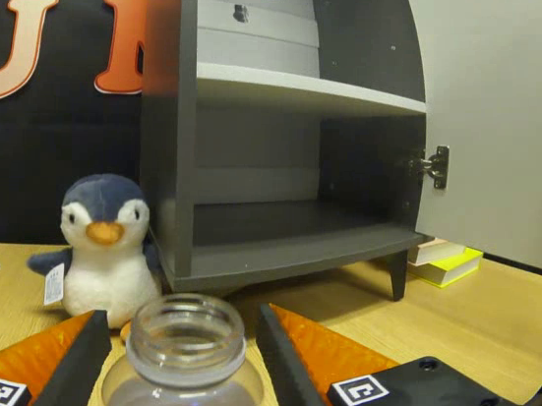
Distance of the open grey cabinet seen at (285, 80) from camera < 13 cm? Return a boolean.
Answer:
False
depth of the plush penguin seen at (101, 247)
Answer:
30.8 cm
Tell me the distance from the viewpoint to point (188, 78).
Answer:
23.5 cm
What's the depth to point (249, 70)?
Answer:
26.1 cm
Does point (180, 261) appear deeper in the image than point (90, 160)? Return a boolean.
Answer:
False
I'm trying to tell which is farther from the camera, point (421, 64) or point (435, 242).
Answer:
Point (435, 242)
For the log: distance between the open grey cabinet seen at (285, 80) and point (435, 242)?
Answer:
43.1 cm
